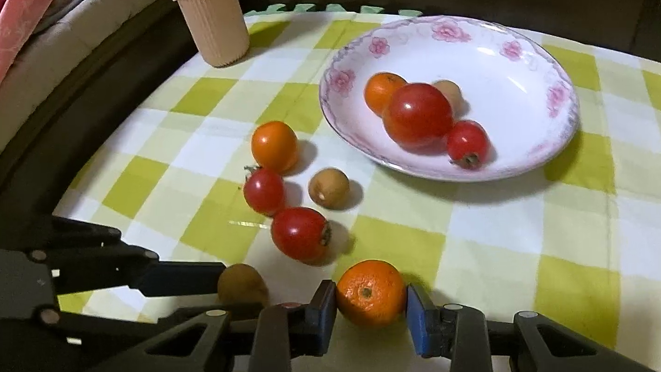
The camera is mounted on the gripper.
**Question:** Not the length, the width: how wide is the small round tan fruit near (328, 185)?
**Answer:** 2.4 cm

**Question:** Give me the range from the camera to the small red fruit near (467, 143).
**Answer:** 19.1 cm

